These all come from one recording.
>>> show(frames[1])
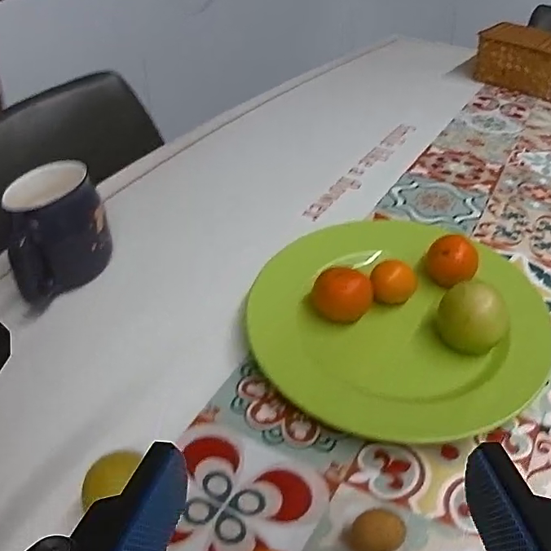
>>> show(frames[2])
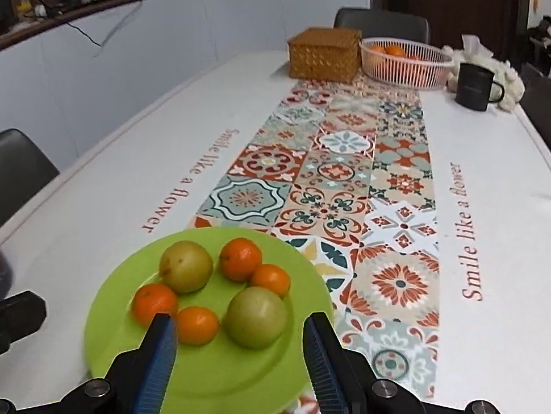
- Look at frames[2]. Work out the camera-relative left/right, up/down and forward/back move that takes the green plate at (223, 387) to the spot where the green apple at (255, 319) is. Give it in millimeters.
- 25 millimetres to the right; 55 millimetres up; 7 millimetres forward.
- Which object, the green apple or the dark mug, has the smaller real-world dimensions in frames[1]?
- The green apple.
